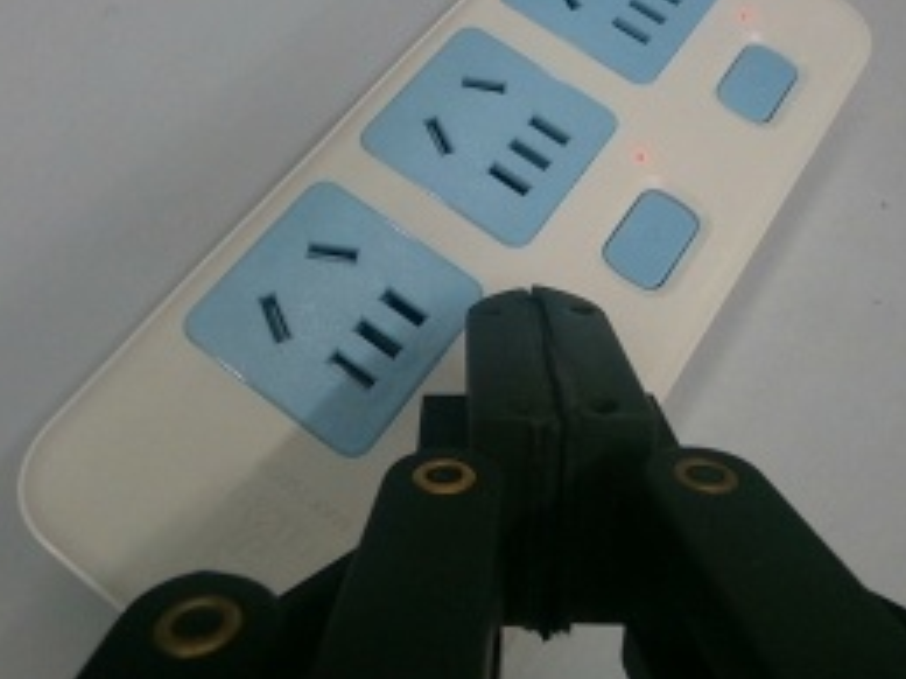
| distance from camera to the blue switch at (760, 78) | 5.6 inches |
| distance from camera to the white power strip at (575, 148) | 5.2 inches |
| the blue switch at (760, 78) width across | 0.4 inches |
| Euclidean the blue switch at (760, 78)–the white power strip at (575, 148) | 1.6 inches |
